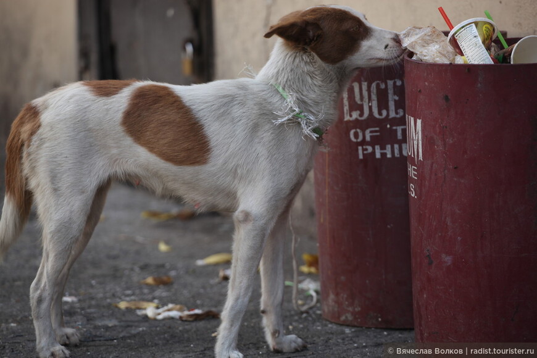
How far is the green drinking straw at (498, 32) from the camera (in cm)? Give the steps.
Endpoints: (485, 10), (506, 48)
Actual size ≈ 20.0 cm
Size in pixels = √((506 − 485)² + (48 − 10)²) = 43 px
Focal length ≈ 1350 px
Distance from the camera = focal length × actual size ÷ size in pixels = 1350 × 20.0 ÷ 43 = 627.9 cm
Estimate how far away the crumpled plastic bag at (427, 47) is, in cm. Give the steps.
Endpoints: (399, 34), (455, 61)
Actual size ≈ 28.1 cm
Size in pixels = √((455 − 399)² + (61 − 34)²) = 62 px
Distance from the camera = focal length × actual size ÷ size in pixels = 1350 × 28.1 ÷ 62 = 611.9 cm
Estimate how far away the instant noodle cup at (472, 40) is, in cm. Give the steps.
Endpoints: (448, 36), (495, 36)
Actual size ≈ 20.6 cm
Size in pixels = 495 − 448 = 47 px
Distance from the camera = focal length × actual size ÷ size in pixels = 1350 × 20.6 ÷ 47 = 591.7 cm
